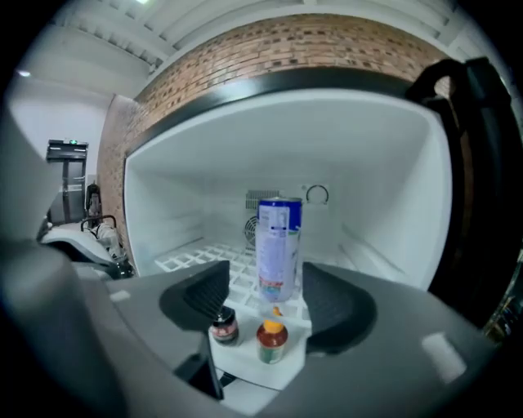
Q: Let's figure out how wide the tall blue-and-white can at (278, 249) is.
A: Approximately 4.8 centimetres.
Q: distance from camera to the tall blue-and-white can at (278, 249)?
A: The tall blue-and-white can at (278, 249) sits about 12.1 centimetres away.
